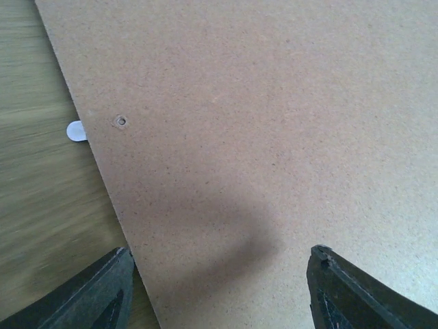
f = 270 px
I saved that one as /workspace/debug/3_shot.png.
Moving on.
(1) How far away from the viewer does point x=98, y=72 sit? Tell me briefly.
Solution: Close to 10.3 cm.
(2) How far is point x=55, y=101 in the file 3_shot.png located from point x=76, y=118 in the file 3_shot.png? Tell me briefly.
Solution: Estimated: 0.9 cm.
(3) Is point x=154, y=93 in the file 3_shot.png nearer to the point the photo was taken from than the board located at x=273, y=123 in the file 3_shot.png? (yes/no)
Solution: Yes.
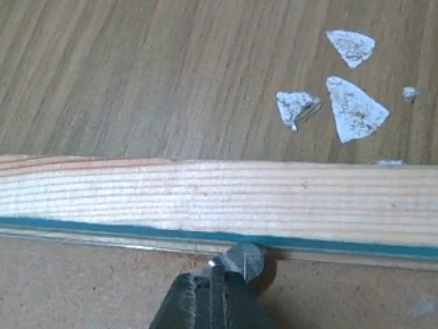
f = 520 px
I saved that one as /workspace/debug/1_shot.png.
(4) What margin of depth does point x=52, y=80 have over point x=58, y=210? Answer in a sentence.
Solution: It's 3.0 cm deeper.
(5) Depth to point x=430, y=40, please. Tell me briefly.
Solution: 11.9 cm.
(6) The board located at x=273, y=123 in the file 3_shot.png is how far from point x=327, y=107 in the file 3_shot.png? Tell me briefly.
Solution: approx 3.8 cm
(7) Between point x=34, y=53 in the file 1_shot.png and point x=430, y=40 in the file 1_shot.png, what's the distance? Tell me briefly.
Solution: Just about 11.2 cm.
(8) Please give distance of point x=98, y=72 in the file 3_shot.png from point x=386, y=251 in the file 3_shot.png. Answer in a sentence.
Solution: They're about 16.1 cm apart.
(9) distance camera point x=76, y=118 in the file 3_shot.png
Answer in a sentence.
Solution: I'd say 9.6 cm.
